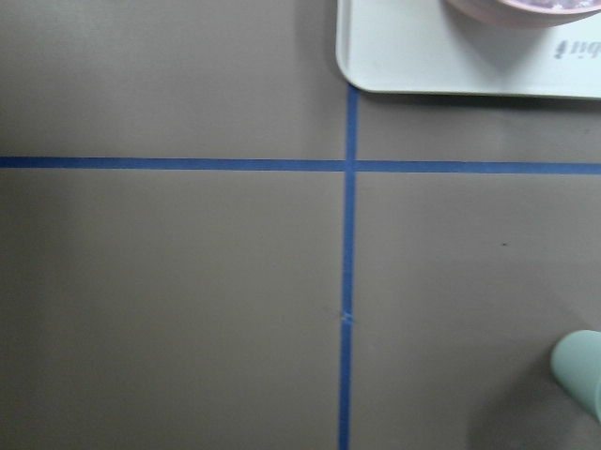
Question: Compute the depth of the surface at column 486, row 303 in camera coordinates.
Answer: Close to 15.2 inches.

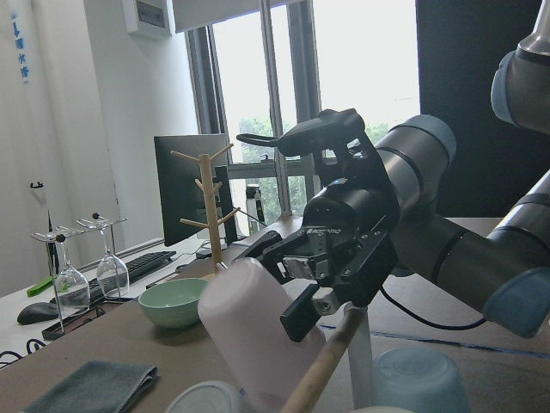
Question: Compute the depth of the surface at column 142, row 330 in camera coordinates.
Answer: Close to 28.5 inches.

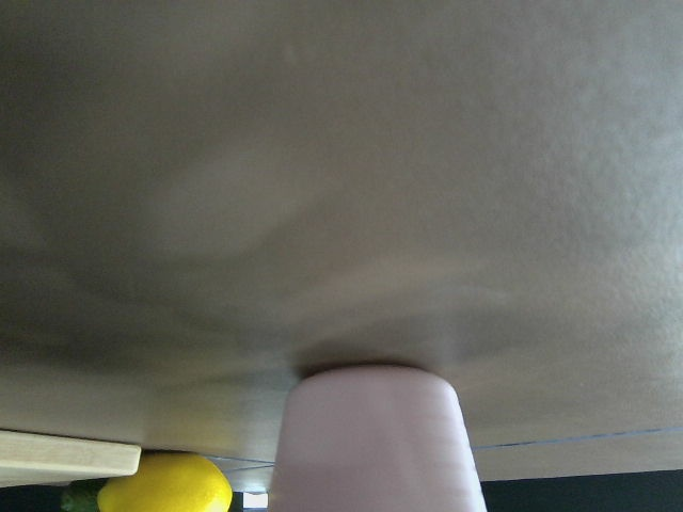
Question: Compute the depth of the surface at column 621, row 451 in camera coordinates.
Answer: Close to 15.7 inches.

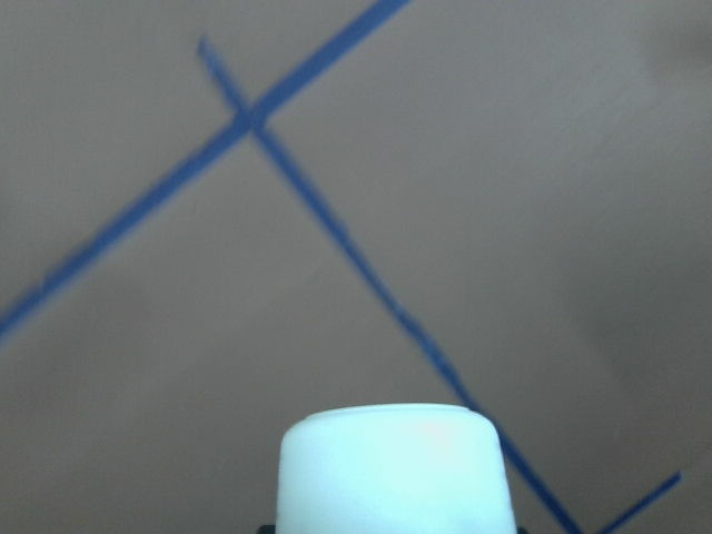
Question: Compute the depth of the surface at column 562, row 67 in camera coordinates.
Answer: Close to 10.7 inches.

